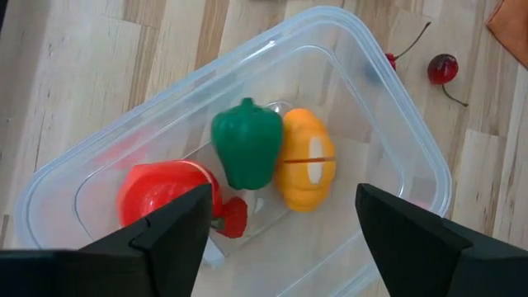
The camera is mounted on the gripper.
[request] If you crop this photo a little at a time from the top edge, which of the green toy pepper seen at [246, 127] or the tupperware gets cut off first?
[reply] The tupperware.
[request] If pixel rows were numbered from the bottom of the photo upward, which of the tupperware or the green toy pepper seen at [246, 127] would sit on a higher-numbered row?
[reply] The tupperware.
